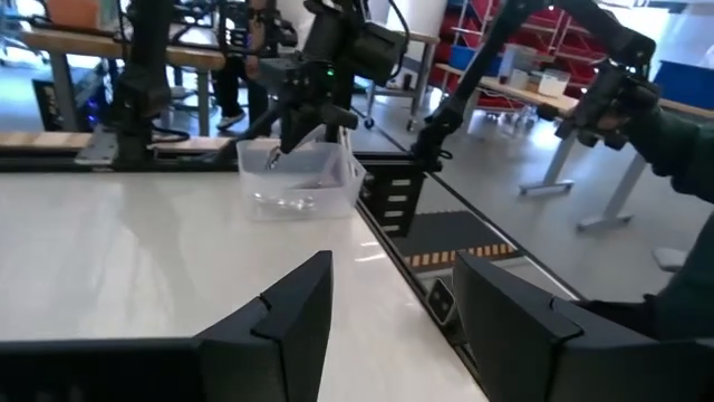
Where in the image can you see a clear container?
(301,191)

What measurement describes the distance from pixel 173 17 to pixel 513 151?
386.8 cm

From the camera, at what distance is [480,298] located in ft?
0.28

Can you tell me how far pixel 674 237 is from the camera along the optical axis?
269.8 centimetres

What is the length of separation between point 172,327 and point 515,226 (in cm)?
235.7

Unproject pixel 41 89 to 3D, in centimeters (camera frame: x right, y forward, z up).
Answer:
(-165.8, 186.2, 59.8)

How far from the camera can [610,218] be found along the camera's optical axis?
109.36 inches

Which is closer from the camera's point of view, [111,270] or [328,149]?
[111,270]

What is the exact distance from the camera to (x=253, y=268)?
1.534 feet

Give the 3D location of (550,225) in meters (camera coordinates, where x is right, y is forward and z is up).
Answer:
(1.327, 2.510, -0.141)

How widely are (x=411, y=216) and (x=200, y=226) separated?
0.60m

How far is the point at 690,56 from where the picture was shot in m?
2.63

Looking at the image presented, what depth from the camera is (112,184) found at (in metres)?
0.57

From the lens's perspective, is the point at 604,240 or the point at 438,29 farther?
the point at 438,29

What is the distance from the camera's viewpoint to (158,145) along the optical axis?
656 mm

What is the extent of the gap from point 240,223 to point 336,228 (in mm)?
150

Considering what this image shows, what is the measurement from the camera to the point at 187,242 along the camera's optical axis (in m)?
0.49

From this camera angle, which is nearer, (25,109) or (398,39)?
(398,39)
